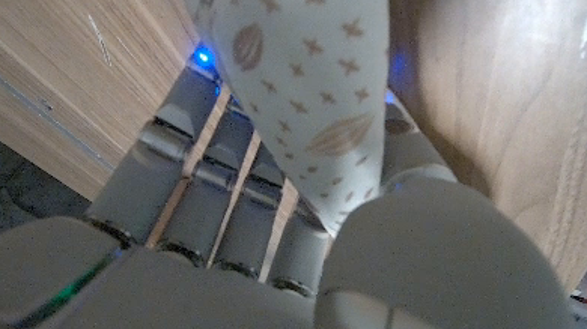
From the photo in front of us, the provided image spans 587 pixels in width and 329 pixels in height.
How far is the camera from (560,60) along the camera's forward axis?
0.393ft

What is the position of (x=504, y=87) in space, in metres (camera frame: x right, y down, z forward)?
(0.085, -0.028, 0.136)

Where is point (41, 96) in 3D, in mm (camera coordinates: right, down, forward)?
(-238, -58, 320)

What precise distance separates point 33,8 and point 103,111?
9.6 cm

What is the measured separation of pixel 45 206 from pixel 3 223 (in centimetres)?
6.9

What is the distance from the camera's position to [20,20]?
229mm

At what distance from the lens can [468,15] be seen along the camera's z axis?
0.393 ft

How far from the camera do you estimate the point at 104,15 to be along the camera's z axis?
19.2 cm

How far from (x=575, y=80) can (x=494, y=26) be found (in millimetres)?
36

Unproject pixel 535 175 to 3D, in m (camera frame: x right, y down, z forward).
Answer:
(0.120, 0.005, 0.166)

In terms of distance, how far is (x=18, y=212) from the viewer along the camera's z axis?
62.5 centimetres

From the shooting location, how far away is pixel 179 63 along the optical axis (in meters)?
0.201

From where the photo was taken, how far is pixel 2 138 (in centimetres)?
50.6

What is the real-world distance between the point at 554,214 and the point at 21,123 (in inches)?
20.88

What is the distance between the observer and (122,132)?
1.033ft

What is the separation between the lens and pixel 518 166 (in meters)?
0.165
